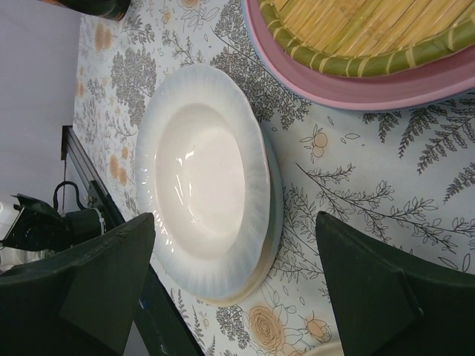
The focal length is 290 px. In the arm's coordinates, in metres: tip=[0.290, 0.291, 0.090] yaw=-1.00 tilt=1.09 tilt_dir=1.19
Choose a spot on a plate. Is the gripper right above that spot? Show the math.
Plate: at (203, 179)
Going straight down, the gripper lands at: (272, 212)
Error right in the image ≈ -0.106 m
Error up in the image ≈ 0.012 m
Image right, in the arm's axes = (cos(yaw), sin(yaw)) = (cos(-1.00), sin(-1.00)) = (0.540, -0.841)
Image up, in the arm's axes = (-sin(yaw), cos(yaw)) = (0.841, 0.540)
Move = error right × image right + error up × image up = -0.106 × (0.540, -0.841) + 0.012 × (0.841, 0.540) = (-0.047, 0.096) m
New position = tip + move = (0.290, 0.291) + (-0.047, 0.096) = (0.243, 0.387) m
Distance to move = √((-0.047)² + 0.096²) = 0.107 m
Lined up (within 0.02 m)? 0.107 ≥ 0.02, so no
